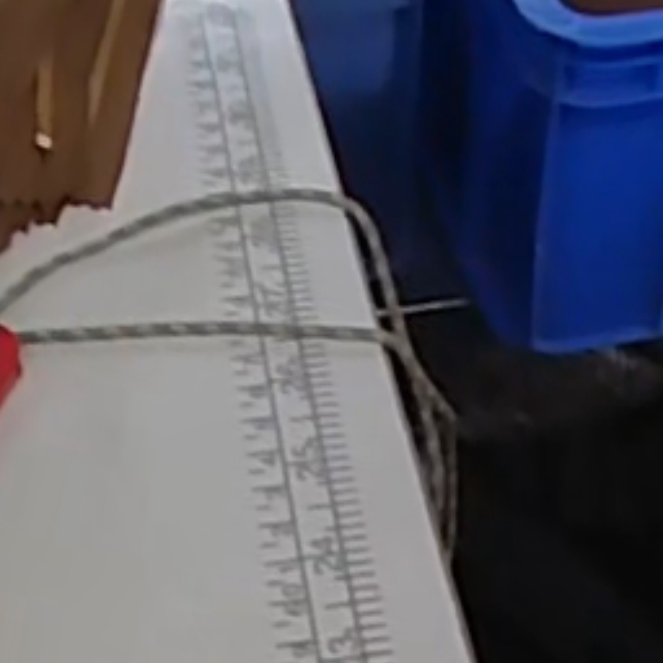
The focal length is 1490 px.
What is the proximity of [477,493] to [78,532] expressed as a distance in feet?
2.131

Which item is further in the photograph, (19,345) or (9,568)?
(19,345)

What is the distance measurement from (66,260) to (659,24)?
0.933 ft

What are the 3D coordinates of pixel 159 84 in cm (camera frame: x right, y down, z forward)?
(-5.0, -7.1, 42.7)

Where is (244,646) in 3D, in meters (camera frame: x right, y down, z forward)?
(-0.018, 0.065, 0.310)

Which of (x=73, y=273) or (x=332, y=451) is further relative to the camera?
(x=73, y=273)

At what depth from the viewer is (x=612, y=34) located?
1.848 feet

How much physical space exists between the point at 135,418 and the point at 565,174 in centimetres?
32.2

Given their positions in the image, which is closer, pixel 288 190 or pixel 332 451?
pixel 332 451

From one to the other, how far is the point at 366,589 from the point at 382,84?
369 millimetres

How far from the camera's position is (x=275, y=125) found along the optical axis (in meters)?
0.419

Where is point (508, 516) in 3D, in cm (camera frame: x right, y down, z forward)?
(11.1, 11.5, 93.7)

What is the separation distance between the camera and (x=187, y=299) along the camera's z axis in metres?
0.370

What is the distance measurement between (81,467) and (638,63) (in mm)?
325

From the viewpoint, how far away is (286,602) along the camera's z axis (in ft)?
1.029

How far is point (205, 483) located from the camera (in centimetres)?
33.7

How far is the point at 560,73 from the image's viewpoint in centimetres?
57.8

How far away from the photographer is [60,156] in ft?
1.307

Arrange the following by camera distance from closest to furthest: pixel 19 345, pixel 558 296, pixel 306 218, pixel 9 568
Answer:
1. pixel 9 568
2. pixel 19 345
3. pixel 306 218
4. pixel 558 296

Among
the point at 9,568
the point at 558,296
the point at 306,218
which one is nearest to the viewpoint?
the point at 9,568

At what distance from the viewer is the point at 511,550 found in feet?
2.979

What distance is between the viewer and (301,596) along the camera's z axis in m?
0.314
